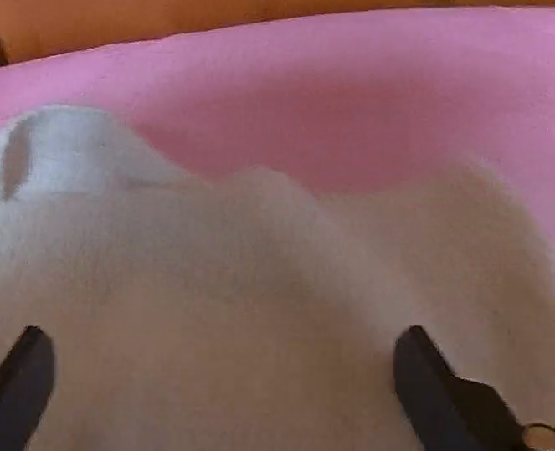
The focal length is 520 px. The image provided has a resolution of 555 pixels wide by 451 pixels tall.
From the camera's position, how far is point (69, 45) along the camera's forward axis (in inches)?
16.95

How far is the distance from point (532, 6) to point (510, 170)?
248 mm

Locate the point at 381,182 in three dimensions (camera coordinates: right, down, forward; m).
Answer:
(0.056, -0.023, 0.275)

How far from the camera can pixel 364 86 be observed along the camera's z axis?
0.330 m

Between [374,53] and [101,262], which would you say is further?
[374,53]

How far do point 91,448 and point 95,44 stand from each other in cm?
37.9

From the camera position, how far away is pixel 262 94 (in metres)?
0.331

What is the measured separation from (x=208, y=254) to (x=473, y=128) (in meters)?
0.182

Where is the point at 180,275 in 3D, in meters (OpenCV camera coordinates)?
(-0.041, 0.021, 0.216)

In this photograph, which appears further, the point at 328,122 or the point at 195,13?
the point at 195,13

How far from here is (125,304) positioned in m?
0.208

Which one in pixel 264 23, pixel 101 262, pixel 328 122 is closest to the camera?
pixel 101 262

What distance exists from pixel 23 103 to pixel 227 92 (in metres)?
0.164

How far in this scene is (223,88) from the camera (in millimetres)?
340

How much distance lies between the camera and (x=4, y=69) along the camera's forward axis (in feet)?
1.304

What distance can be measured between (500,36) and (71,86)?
343 millimetres

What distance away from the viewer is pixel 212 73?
1.156 ft

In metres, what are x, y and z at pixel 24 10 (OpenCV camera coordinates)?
(-0.224, -0.193, 0.395)

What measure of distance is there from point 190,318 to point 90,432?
0.060 m

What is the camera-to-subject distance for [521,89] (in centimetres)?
32.1

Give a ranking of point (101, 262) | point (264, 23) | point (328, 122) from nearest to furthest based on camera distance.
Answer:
point (101, 262) < point (328, 122) < point (264, 23)

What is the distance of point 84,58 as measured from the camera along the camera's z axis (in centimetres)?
38.7
